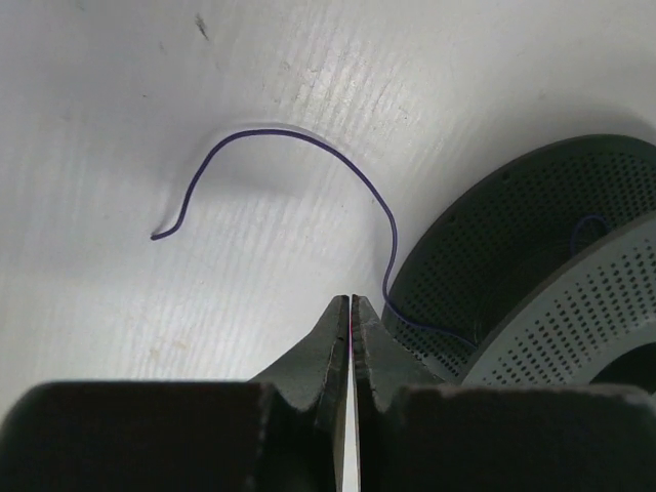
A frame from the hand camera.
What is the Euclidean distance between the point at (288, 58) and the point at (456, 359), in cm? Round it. About 18 centimeters, straight-line.
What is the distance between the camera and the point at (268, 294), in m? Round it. About 0.20 meters.
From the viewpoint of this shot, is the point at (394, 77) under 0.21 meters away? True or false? True
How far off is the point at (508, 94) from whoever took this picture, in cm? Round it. I'd estimate 18 centimeters.
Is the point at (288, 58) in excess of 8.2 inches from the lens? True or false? False
